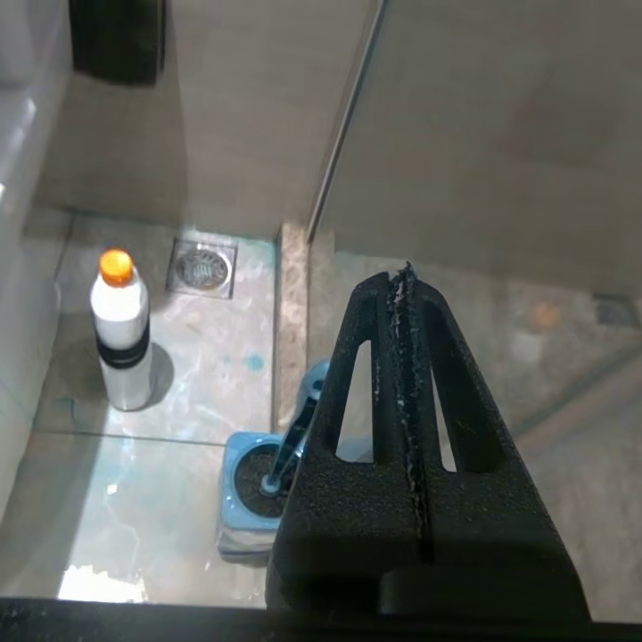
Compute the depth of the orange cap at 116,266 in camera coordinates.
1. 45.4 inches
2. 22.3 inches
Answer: 2
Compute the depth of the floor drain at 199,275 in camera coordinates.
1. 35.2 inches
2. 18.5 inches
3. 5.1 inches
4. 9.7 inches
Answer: 1
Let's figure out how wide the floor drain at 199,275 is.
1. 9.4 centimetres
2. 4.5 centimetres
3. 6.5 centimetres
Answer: 1
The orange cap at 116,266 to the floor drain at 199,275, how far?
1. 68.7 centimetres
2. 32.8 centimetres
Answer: 2
